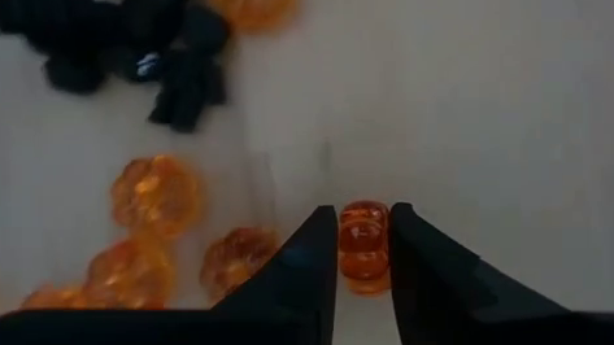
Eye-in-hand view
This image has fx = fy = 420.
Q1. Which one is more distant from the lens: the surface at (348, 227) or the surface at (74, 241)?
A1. The surface at (74, 241)

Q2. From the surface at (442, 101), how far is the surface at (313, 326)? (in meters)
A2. Around 0.073m

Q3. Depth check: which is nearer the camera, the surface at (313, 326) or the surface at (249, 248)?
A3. The surface at (313, 326)

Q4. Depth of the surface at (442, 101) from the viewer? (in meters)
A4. Around 0.114m

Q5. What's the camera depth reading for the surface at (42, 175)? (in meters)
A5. Around 0.126m

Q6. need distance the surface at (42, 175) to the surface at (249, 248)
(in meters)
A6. Around 0.067m

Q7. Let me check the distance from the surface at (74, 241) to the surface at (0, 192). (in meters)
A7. Around 0.028m

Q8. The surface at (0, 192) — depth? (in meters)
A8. Around 0.128m

